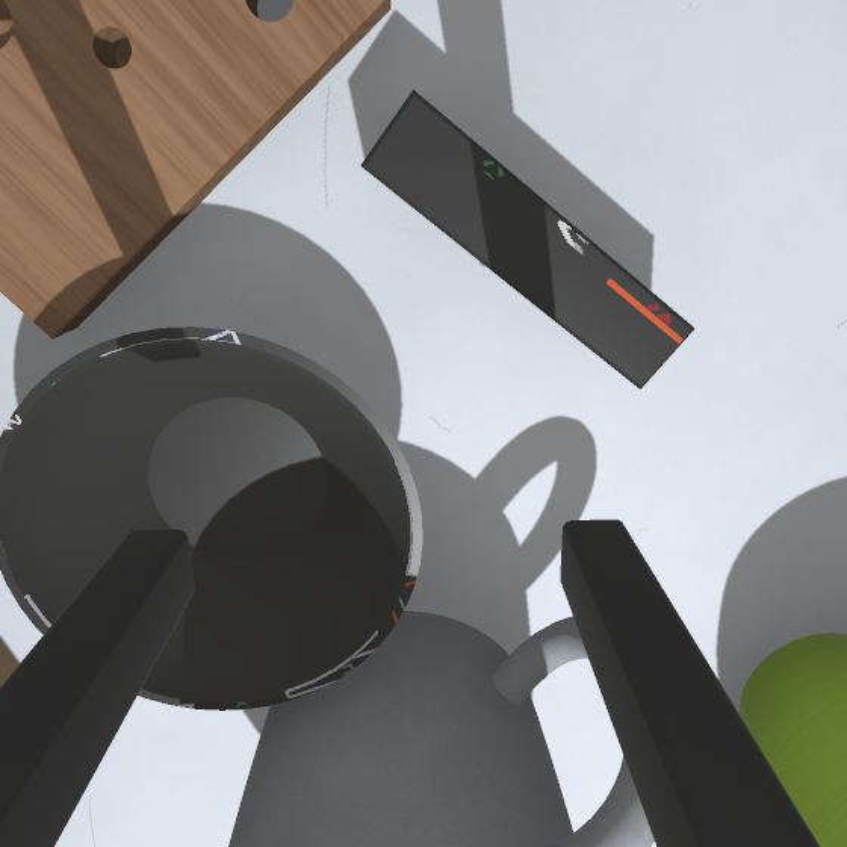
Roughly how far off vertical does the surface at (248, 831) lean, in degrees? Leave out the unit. 1
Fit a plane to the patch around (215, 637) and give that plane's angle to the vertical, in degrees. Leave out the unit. 37
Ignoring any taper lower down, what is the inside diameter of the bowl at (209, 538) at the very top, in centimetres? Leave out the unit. 8.7
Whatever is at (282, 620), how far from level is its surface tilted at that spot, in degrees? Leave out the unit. 52
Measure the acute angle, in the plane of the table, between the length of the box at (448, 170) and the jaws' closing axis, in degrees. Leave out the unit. 39
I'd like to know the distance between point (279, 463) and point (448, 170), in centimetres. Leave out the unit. 8.3
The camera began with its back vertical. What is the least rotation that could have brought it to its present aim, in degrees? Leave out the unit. 70
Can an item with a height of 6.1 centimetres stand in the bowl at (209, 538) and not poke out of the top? no
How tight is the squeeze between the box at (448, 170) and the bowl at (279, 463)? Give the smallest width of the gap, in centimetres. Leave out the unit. 3.5
